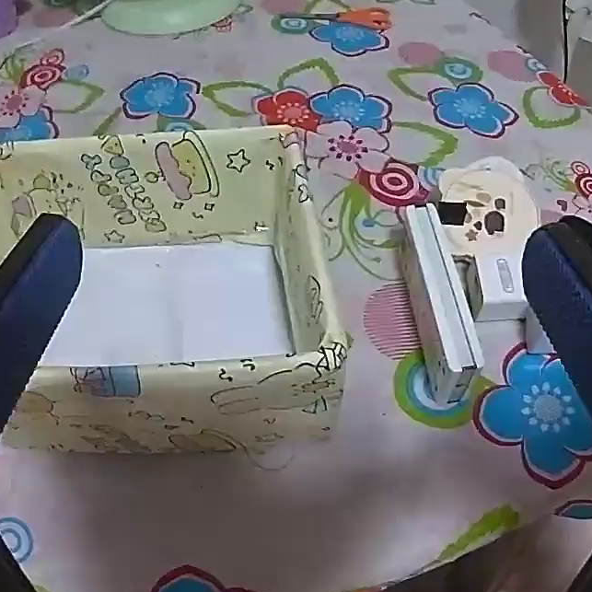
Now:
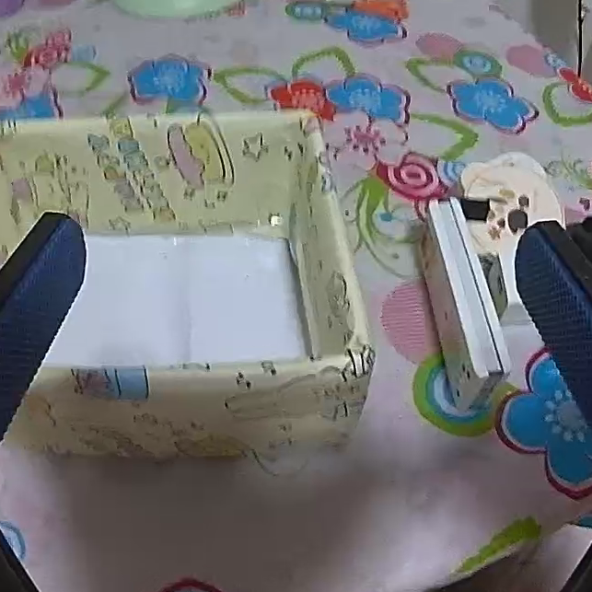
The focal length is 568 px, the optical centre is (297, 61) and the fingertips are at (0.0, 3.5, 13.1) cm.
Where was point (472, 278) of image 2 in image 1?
[447, 278]
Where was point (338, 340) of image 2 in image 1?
[315, 338]
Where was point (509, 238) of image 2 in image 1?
[487, 240]
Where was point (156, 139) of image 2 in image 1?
[145, 155]
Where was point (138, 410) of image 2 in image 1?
[132, 406]
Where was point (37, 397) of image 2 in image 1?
[40, 397]
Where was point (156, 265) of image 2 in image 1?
[149, 273]
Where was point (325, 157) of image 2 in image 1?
[303, 168]
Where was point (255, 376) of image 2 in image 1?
[236, 371]
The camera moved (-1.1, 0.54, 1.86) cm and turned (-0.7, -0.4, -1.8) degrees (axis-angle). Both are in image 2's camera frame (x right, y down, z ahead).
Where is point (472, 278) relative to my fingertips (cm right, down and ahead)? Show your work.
In image 1: (447, 278)
Lens distortion: too large to triangulate
Depth by eye ≈ 27.6 cm
Right of the camera ≈ 9.3 cm
Down from the camera ≈ 11.5 cm
From the fingertips = (right, down, depth) − fingertips = (9.3, 11.5, 27.6) − (0.0, 3.5, 13.1) = (9.3, 8.0, 14.5) cm
Is that point where the fingertips would close? no
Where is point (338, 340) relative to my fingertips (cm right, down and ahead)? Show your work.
In image 1: (315, 338)
Lens distortion: too large to triangulate
Depth by eye ≈ 21.1 cm
Right of the camera ≈ 1.7 cm
Down from the camera ≈ 11.3 cm
From the fingertips = (right, down, depth) − fingertips = (1.7, 11.3, 21.1) − (0.0, 3.5, 13.1) = (1.7, 7.8, 8.0) cm
Is that point where the fingertips would close? no
